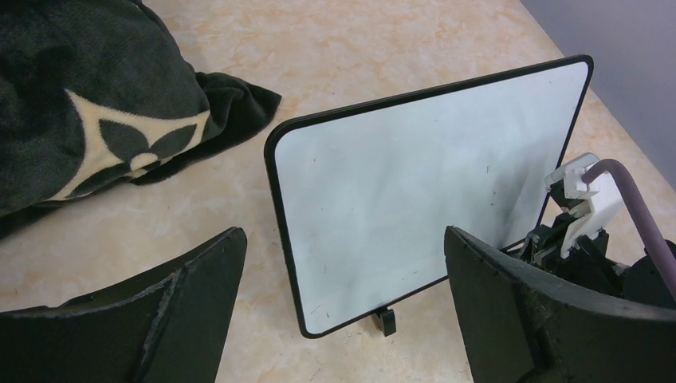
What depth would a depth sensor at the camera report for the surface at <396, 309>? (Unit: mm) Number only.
366
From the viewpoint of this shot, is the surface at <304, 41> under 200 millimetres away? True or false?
False
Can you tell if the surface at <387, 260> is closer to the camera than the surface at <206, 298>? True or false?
False
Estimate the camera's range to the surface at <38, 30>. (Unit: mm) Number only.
224
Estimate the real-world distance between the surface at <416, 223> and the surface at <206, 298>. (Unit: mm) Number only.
223
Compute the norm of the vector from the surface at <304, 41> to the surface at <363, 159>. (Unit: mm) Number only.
328
